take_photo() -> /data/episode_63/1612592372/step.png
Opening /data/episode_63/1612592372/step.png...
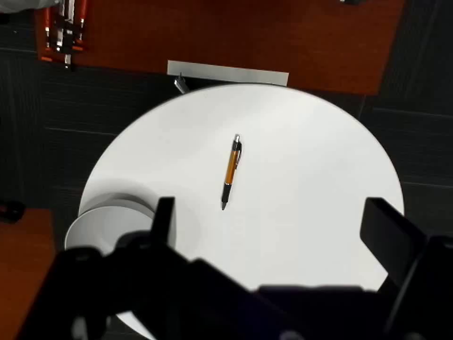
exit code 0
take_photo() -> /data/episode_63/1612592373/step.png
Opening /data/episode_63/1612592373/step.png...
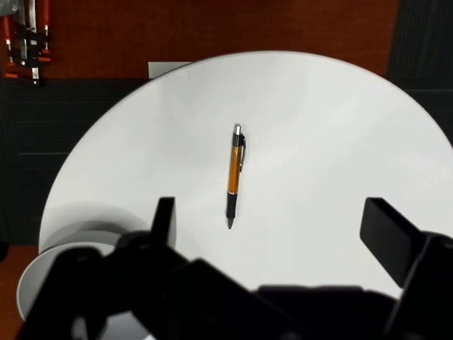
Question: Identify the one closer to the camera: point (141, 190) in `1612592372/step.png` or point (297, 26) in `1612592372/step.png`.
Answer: Point (141, 190) in `1612592372/step.png`

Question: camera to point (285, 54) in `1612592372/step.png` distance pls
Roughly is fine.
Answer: 1240 millimeters

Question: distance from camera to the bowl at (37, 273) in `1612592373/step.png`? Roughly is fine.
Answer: 404 millimeters

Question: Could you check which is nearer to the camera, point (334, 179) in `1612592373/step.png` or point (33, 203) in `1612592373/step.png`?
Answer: Point (334, 179) in `1612592373/step.png`

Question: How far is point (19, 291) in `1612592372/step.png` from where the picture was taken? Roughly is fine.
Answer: 1565 millimeters

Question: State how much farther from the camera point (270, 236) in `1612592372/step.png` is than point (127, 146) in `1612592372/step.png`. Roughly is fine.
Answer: 97 millimeters

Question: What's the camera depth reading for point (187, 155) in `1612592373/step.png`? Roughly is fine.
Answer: 421 millimeters

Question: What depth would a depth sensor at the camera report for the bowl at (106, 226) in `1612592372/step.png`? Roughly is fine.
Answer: 614 millimeters

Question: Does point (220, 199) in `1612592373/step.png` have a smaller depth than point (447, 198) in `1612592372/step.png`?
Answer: Yes

